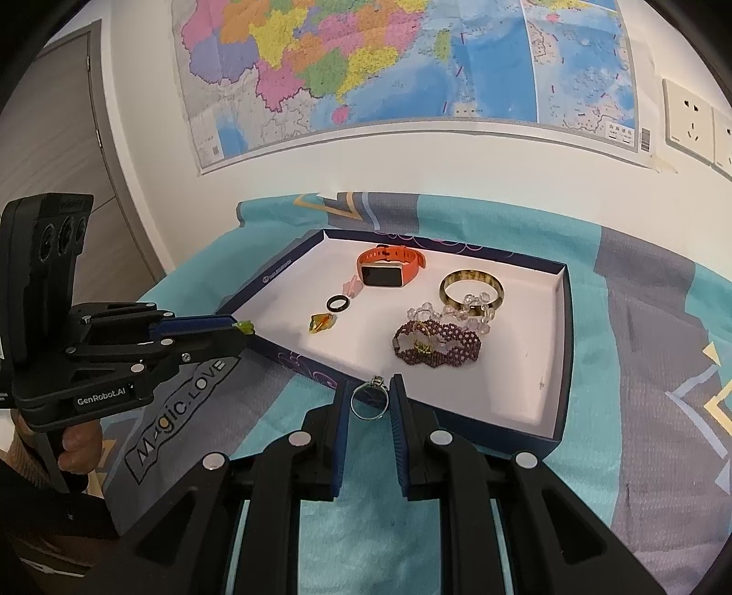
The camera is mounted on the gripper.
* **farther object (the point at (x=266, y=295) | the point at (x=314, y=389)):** the point at (x=266, y=295)
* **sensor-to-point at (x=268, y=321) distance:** 10.8 inches
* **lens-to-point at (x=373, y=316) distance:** 10.0 inches
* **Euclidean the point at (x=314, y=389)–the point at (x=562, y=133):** 14.9 inches
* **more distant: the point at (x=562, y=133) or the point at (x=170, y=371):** the point at (x=562, y=133)
